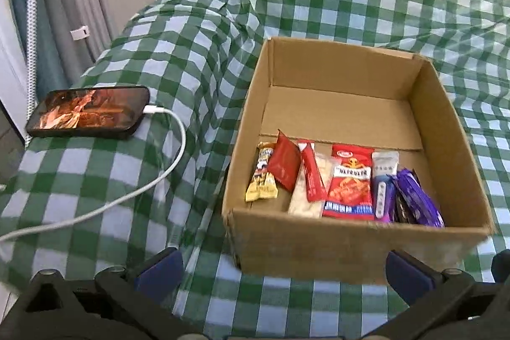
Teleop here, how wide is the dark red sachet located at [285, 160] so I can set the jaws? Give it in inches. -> 1.7 in, roughly.
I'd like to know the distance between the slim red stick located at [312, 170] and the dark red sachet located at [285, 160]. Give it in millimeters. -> Around 39 mm, point to point.
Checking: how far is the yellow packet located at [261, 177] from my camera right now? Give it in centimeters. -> About 38.2 cm.
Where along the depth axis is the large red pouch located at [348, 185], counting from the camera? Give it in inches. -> Around 16.0 in.
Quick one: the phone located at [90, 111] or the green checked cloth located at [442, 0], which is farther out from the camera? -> That would be the green checked cloth.
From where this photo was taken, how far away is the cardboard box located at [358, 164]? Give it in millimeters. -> Roughly 433 mm.
